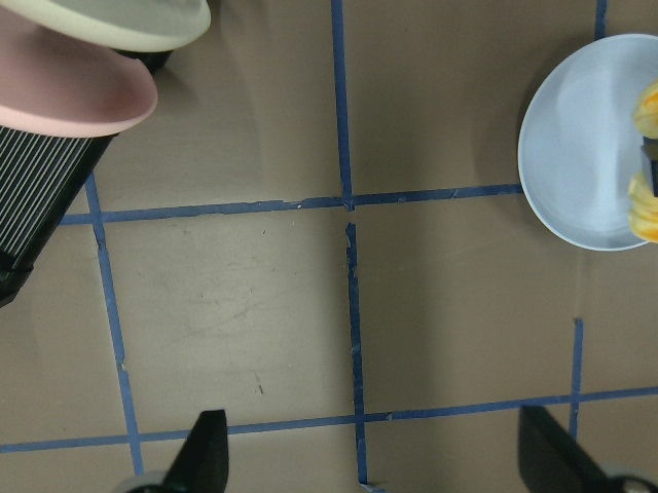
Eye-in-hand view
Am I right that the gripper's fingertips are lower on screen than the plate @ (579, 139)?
Yes.

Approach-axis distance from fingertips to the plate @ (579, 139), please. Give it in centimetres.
32.3 centimetres ahead.

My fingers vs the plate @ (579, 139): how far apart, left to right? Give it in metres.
Around 0.232 metres to the right.

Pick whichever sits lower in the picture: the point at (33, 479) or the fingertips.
In the picture, the point at (33, 479) appears lower than the fingertips.

